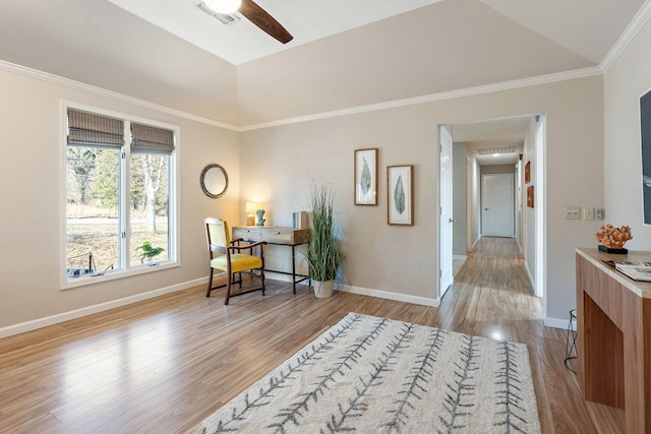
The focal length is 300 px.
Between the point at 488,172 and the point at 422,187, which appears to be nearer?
the point at 422,187

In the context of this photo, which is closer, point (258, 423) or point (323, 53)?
point (258, 423)

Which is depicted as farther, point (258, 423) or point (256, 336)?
point (256, 336)

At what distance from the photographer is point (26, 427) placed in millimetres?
1631

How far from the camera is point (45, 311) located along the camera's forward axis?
9.80ft

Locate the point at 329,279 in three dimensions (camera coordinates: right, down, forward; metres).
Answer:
(0.05, 0.82, 3.97)

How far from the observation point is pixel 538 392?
6.33ft

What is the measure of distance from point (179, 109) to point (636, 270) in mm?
4689

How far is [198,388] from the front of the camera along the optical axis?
1.98 metres

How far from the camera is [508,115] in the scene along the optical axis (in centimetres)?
317

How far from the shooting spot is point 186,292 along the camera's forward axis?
4152mm

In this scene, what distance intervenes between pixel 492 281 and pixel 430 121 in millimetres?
2764

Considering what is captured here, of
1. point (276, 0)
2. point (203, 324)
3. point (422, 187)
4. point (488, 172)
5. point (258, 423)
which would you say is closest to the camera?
point (258, 423)

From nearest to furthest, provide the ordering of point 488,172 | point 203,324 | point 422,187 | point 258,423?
1. point 258,423
2. point 203,324
3. point 422,187
4. point 488,172

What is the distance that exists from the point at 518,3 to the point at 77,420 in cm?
403

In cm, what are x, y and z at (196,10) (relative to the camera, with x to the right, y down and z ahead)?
(-115, -185, 270)

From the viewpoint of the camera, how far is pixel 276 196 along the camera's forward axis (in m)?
4.78

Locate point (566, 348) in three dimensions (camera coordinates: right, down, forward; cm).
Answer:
(199, 109, 250)

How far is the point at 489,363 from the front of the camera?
2252 millimetres

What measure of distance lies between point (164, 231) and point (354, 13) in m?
3.51

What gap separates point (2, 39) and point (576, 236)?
17.6ft

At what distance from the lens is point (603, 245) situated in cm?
184

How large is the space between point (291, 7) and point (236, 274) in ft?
12.5
